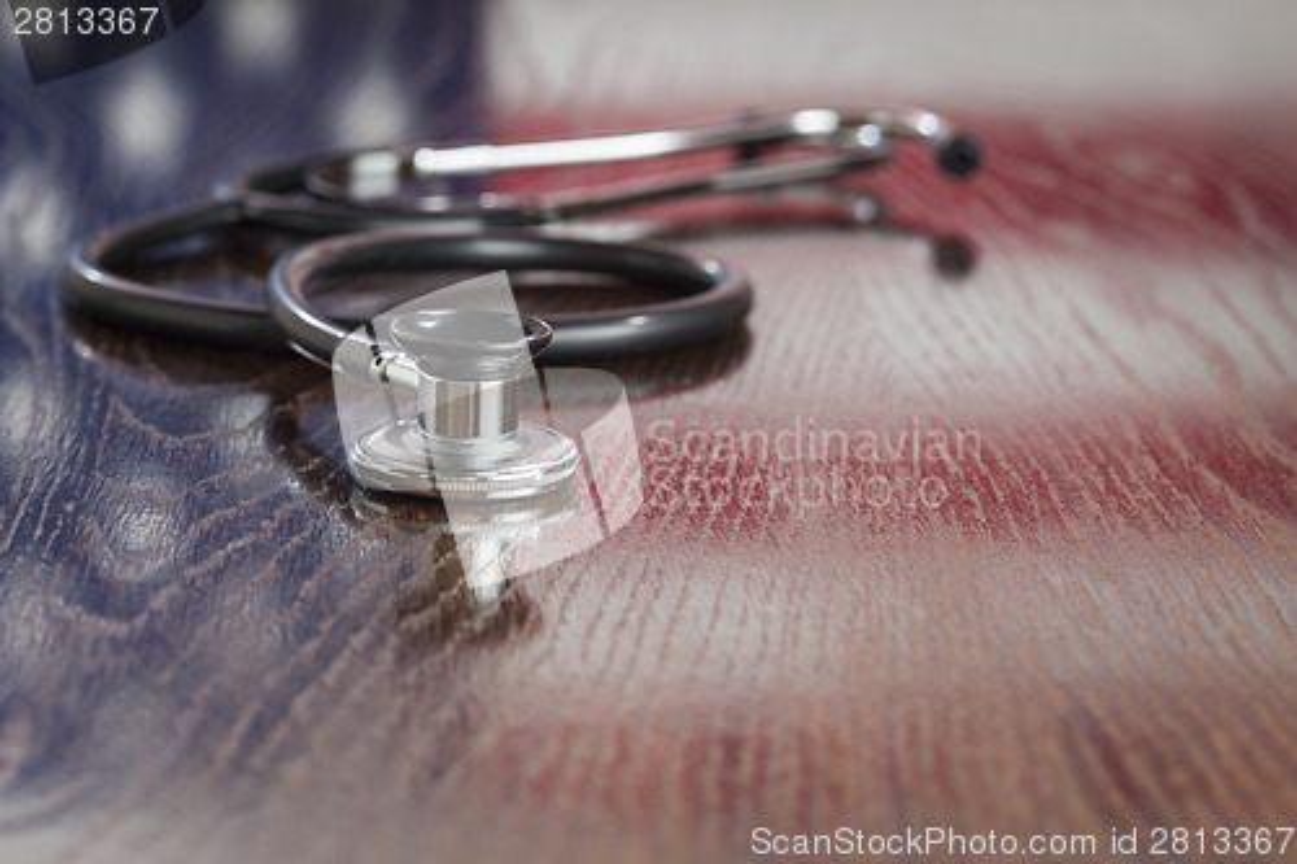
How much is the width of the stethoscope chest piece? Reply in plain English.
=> Approximately 0.046 m.
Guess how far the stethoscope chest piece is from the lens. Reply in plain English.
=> Somewhere near 0.528 m.
